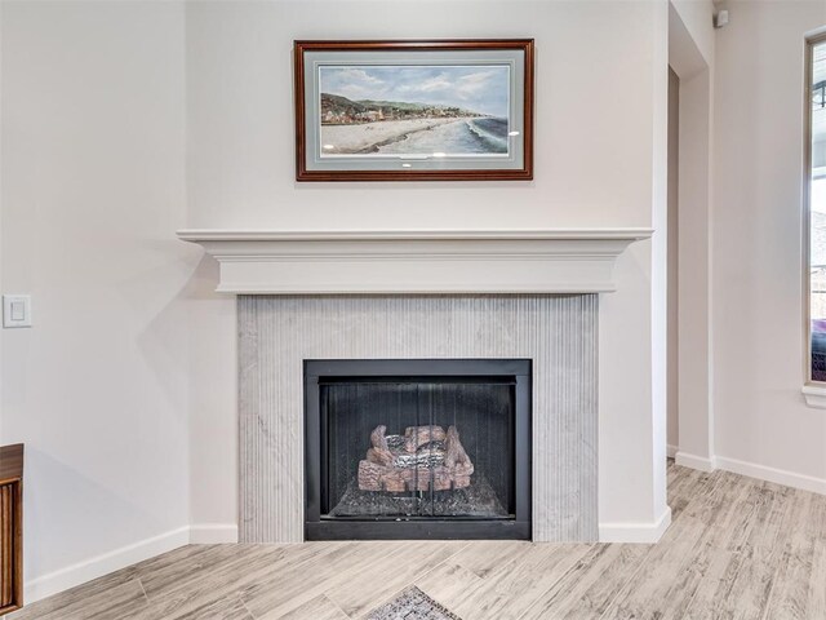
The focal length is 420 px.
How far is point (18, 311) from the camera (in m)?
1.539
